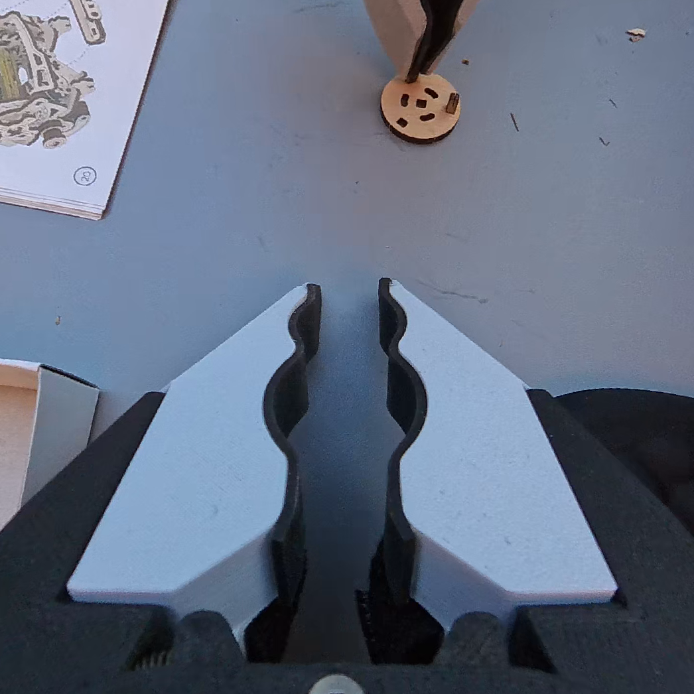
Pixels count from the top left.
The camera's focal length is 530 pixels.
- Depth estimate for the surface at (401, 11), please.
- ~5.5 in
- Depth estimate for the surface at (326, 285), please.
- ~6.2 in
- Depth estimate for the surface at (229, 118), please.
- ~6.6 in
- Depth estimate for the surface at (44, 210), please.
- ~6.2 in
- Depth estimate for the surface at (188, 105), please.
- ~6.6 in
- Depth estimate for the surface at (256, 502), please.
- ~3.0 in
